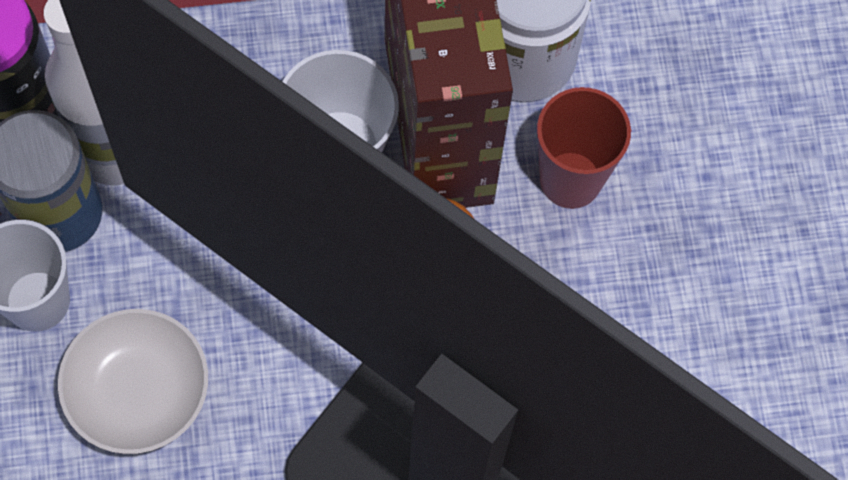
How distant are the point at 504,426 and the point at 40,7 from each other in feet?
5.16

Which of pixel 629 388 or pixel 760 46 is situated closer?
pixel 629 388

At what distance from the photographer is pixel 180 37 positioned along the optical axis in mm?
913

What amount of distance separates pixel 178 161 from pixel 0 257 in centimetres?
27.1

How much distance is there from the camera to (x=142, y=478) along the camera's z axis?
4.331 feet

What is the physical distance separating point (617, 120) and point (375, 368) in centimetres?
27.1

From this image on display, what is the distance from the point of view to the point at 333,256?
105.5cm

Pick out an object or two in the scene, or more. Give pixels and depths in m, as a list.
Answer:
- bowl (133,381): 1.340 m

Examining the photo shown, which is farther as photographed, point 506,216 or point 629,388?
point 506,216

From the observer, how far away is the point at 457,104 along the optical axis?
1.21 metres

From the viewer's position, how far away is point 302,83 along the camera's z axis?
1.36 meters

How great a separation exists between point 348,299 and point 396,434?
0.783ft

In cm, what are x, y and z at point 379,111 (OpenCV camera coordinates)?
(-3.3, -9.7, 138.1)

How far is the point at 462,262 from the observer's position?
2.979 ft

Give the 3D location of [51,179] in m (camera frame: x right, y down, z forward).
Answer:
(-0.256, -0.042, 1.265)

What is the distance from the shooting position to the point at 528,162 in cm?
141.0

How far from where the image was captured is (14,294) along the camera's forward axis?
136.0 centimetres

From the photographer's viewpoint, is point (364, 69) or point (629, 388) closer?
point (629, 388)
